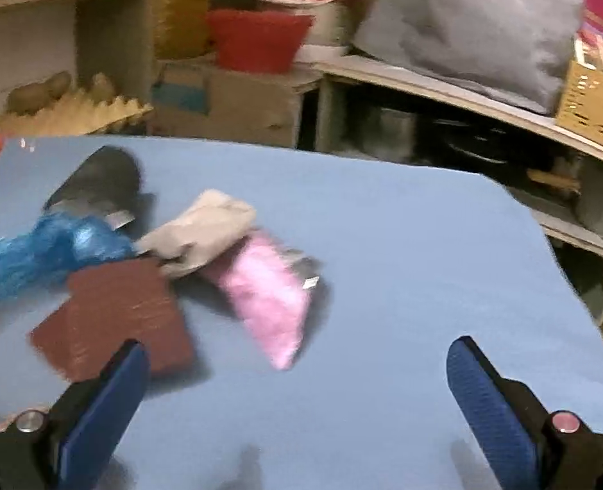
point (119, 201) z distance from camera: 28.2 centimeters
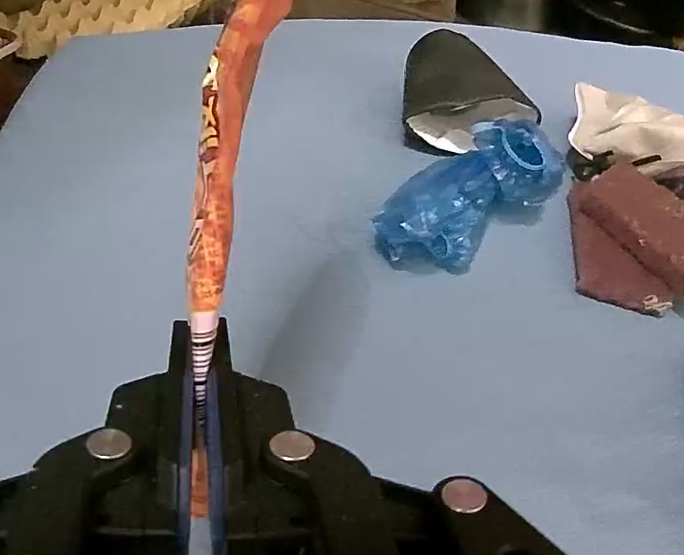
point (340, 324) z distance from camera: 23.0 centimeters
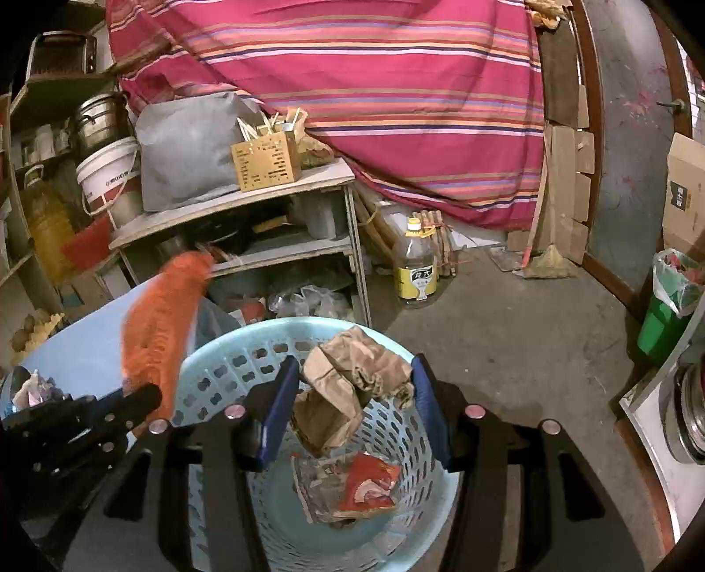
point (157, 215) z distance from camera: 70.1 centimeters
